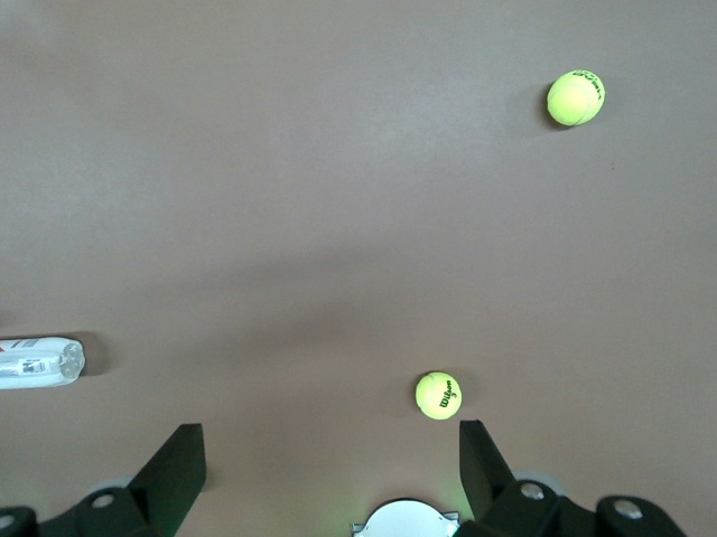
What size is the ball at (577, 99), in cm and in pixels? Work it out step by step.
Actual span ≈ 6.6 cm
Edges: (557, 79), (594, 115)
Span in the image = √((594 - 557)² + (115 - 79)²) = 52 px
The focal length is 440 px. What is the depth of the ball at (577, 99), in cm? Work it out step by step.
Distance = focal length · actual span / span in the image = 440 · 6.6 / 52 = 55.8 cm
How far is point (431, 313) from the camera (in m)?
0.664
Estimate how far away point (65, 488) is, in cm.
75.2
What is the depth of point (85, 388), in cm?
71.1
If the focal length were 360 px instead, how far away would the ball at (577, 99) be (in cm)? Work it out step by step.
Distance = focal length · actual span / span in the image = 360 · 6.6 / 52 = 45.7 cm
